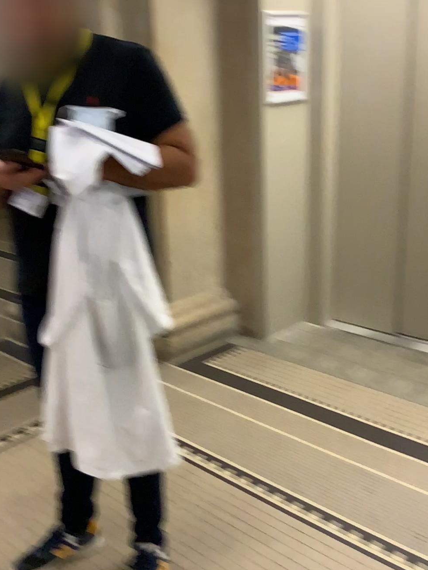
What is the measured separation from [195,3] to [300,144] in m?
0.93

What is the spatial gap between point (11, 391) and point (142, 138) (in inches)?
81.5

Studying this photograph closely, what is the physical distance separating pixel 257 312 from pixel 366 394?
36.7 inches

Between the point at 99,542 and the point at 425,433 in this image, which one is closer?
the point at 99,542

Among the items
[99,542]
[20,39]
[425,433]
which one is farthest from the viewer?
[425,433]

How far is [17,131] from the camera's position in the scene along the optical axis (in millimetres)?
1829

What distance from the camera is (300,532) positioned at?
7.71ft

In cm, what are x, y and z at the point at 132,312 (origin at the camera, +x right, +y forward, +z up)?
(-20, 176, -7)

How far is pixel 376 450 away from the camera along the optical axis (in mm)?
2837

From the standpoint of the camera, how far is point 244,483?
8.62 ft

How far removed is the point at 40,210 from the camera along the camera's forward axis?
1748mm

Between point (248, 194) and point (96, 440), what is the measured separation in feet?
7.63

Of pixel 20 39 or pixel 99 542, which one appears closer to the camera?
pixel 20 39

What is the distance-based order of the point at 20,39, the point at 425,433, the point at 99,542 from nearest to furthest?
the point at 20,39
the point at 99,542
the point at 425,433

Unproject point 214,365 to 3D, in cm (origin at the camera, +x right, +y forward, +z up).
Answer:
(1, 373, -42)

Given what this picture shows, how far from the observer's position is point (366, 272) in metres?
4.05

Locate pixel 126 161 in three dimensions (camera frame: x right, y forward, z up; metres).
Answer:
(-0.20, 1.61, 0.29)

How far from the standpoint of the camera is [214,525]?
2386 mm

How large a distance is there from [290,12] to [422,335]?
1.87 metres

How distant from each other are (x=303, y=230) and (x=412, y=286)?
669mm

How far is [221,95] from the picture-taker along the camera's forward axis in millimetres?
3683

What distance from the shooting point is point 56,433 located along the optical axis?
1.79 m
